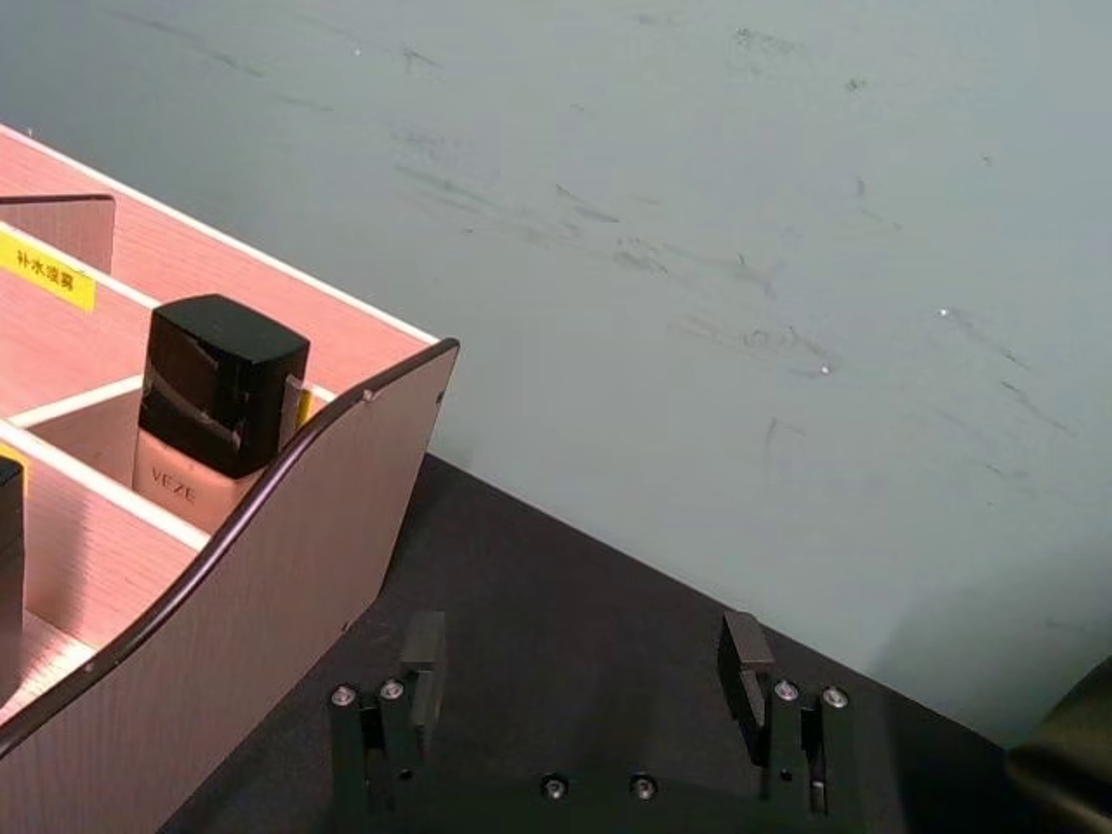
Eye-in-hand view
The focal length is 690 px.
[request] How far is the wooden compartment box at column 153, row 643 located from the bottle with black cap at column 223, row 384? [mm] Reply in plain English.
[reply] Somewhere around 69mm.
